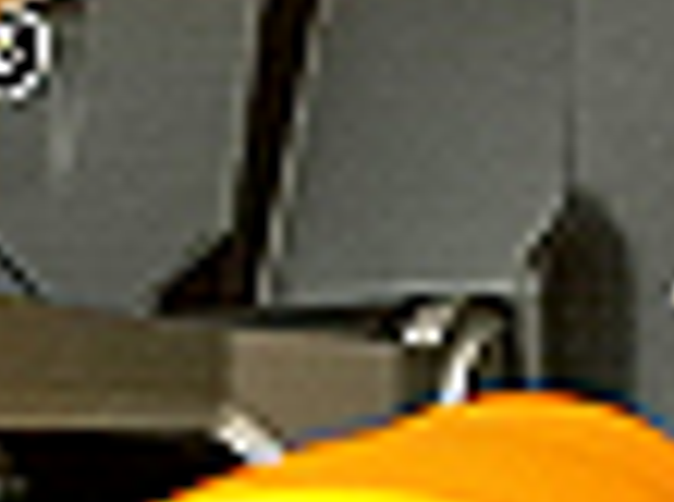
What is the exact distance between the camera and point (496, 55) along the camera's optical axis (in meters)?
0.56

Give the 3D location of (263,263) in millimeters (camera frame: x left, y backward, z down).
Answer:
(36, -605, 6)

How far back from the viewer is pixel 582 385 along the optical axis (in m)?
0.45

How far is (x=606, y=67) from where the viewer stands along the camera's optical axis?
1.599 feet

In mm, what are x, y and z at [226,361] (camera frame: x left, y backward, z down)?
(35, -390, 37)

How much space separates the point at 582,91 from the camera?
490 mm

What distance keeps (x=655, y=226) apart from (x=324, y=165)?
21.0 centimetres

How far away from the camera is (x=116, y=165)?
0.66 m

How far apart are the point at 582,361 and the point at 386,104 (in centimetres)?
20.5

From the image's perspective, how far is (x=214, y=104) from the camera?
2.064 ft

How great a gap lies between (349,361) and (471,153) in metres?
0.17

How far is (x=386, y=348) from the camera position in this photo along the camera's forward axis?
439 millimetres

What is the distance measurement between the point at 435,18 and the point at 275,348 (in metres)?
0.25

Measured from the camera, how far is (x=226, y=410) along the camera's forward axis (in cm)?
38.2

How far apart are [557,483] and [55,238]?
571 millimetres

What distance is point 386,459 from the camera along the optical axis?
13.0 cm

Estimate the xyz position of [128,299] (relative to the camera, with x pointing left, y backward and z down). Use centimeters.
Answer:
(10.3, -61.9, 2.5)

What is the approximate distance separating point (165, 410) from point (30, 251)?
33.7cm
